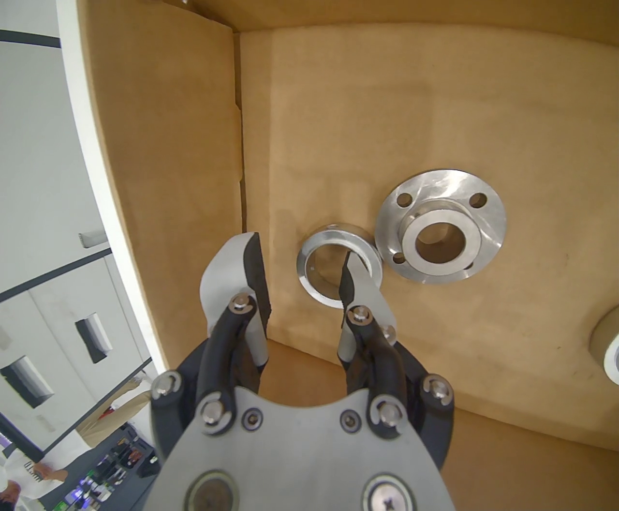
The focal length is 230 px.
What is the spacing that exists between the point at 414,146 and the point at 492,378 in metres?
0.142

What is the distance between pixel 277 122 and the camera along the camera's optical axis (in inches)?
4.71

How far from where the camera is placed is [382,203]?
0.384 ft

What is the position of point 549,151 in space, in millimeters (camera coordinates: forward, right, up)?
(85, 100, 44)

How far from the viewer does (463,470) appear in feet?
0.406

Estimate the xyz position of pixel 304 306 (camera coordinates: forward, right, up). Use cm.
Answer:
(16.3, 0.2, -3.3)

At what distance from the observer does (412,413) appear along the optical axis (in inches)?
2.64

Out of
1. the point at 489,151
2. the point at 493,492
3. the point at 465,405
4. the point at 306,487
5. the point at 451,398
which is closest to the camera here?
the point at 306,487

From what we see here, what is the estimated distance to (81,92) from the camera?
3.08 inches

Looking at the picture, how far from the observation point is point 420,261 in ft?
0.331

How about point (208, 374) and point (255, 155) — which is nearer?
point (208, 374)

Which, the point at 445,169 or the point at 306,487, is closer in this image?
the point at 306,487

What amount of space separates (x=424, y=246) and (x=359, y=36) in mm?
98

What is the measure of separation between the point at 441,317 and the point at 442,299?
1.2cm

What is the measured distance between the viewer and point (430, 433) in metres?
0.060

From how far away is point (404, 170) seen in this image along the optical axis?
0.354 ft

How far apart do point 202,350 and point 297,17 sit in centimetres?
14.2
